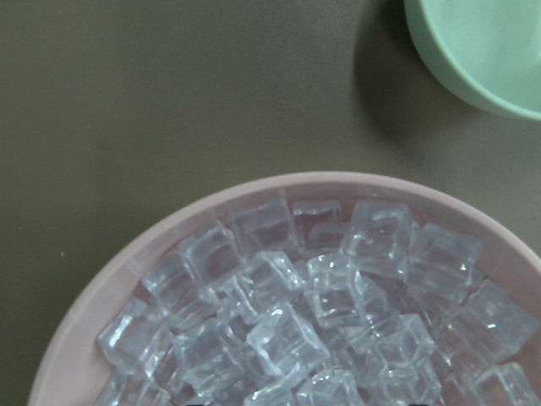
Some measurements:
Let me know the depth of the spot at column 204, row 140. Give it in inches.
About 8.5 inches.

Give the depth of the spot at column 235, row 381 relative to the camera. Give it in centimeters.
About 16.7 centimeters.

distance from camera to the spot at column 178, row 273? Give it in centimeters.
About 15.9 centimeters.

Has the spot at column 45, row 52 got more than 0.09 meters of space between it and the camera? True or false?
True.

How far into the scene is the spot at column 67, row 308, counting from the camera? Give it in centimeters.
About 21.9 centimeters.

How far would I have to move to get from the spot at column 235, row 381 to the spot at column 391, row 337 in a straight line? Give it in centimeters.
About 6.9 centimeters.

